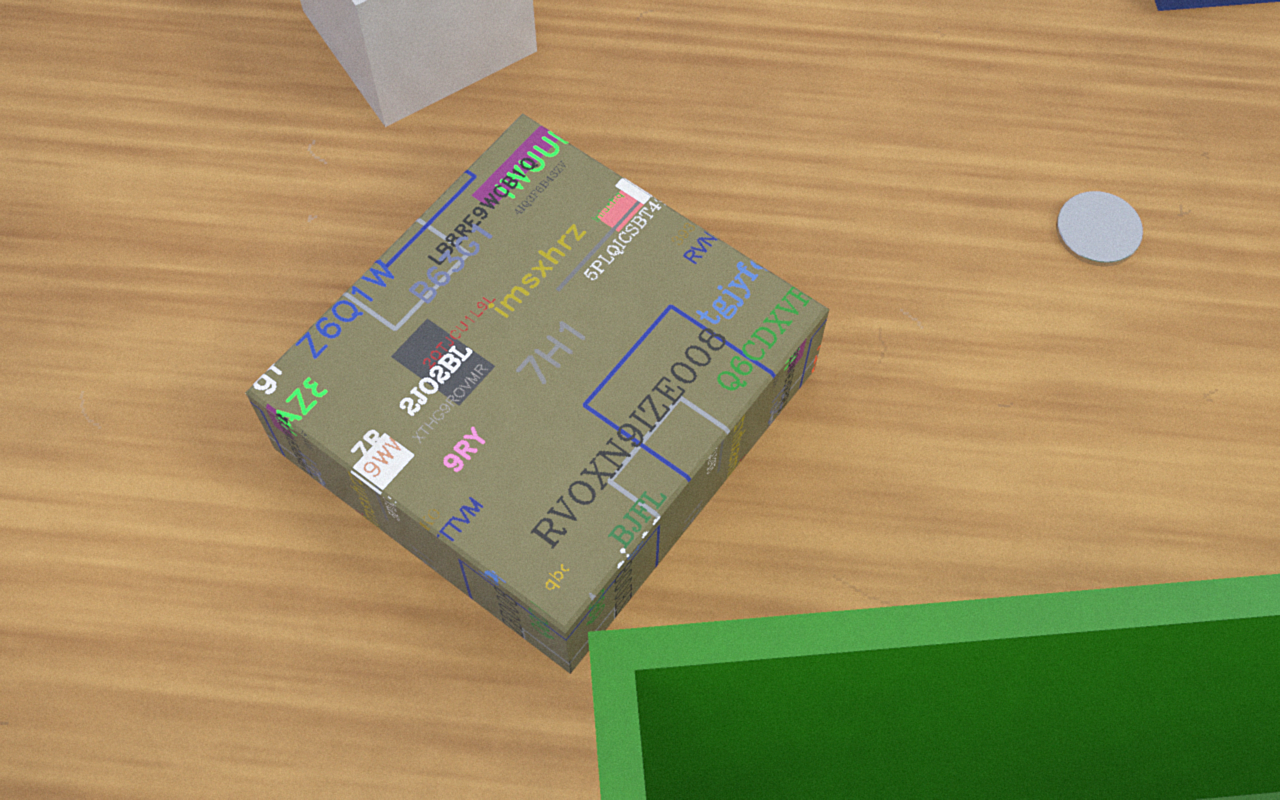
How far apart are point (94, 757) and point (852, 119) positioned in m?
0.213

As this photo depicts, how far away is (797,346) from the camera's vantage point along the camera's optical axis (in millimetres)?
285

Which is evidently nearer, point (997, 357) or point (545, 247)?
point (545, 247)

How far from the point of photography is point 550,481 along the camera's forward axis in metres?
0.271

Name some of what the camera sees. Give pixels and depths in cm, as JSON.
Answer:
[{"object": "box", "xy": [542, 385], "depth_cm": 28.0}]

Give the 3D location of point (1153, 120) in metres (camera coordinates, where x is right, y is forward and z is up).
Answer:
(0.120, 0.343, 0.065)

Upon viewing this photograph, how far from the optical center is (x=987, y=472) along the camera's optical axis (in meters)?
0.303

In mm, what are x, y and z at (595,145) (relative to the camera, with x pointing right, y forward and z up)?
(-10, 339, 59)

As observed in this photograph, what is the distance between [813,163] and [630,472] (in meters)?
0.102

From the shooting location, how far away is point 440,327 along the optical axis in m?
0.286

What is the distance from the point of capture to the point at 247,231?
32.8 centimetres

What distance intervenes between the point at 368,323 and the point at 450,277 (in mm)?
19

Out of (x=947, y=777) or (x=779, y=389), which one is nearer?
(x=947, y=777)

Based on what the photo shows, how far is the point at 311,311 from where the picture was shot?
0.319 meters

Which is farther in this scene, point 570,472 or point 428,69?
point 428,69

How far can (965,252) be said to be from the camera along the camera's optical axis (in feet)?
1.072

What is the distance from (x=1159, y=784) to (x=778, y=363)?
0.331 ft

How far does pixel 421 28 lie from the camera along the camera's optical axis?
321 mm
